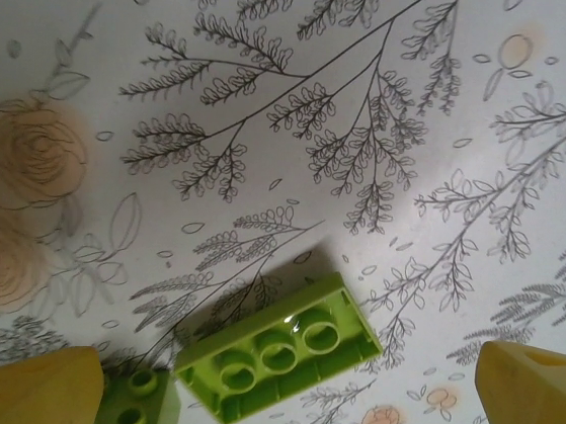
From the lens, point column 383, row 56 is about 10.9 cm away.
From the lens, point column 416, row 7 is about 10.5 cm away.
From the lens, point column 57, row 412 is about 7.7 cm away.
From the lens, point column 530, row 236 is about 13.4 cm away.
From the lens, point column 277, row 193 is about 12.2 cm away.
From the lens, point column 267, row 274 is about 13.2 cm away.
